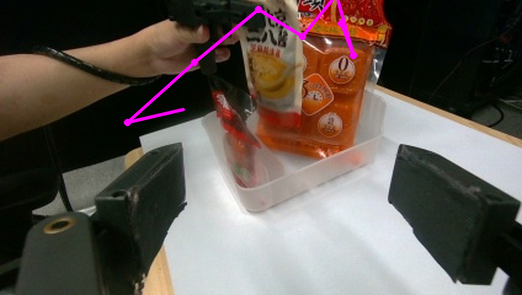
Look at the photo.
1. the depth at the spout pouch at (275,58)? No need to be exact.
28 centimetres
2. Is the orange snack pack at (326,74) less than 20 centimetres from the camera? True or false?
false
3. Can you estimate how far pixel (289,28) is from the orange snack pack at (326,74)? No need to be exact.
14 centimetres
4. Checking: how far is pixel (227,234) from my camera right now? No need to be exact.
33 centimetres
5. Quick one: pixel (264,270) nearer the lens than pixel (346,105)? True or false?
true
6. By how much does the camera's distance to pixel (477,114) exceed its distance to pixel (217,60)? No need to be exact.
116 centimetres
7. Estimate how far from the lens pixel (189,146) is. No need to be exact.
50 centimetres
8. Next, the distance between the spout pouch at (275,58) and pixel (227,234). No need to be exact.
21 centimetres
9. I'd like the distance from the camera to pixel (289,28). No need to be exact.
26 centimetres
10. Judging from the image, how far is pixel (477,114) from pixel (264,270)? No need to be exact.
182 centimetres
